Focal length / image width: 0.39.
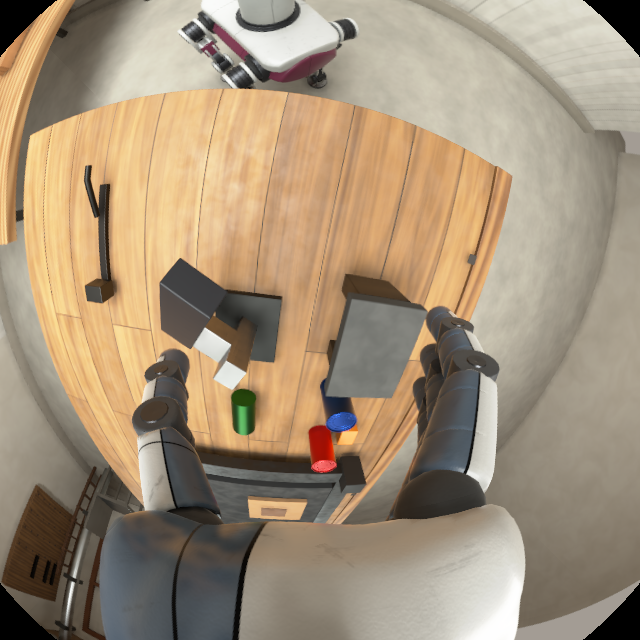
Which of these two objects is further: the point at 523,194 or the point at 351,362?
the point at 523,194

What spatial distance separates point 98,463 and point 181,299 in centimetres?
407.4

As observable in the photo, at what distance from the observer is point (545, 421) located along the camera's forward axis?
209.4 centimetres

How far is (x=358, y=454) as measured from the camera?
81.8 cm

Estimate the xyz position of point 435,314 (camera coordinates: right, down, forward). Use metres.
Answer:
(0.058, -0.003, 0.117)

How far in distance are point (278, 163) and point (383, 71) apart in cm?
116.6

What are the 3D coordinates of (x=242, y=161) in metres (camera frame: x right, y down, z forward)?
(-0.145, -0.296, 0.386)

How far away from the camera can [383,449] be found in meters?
0.82

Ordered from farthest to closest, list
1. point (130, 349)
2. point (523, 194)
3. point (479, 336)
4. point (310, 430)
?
point (479, 336) > point (523, 194) > point (310, 430) > point (130, 349)

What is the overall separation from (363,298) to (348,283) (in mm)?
99

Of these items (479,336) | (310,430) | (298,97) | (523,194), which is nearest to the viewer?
(298,97)

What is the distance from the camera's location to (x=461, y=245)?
19.77 inches

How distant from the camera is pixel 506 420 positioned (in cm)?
233.9

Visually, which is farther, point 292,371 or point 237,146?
point 292,371

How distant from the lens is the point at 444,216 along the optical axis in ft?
1.54

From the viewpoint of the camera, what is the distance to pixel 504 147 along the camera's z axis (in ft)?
3.31

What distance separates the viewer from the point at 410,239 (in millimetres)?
488

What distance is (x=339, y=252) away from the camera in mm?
488

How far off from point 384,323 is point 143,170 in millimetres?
562

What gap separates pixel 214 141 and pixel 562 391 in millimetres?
3766

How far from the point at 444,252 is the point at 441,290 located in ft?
0.31

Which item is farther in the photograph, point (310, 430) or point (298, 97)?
point (310, 430)

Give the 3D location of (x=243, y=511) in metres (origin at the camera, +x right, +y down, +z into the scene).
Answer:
(-0.331, 0.828, 0.823)
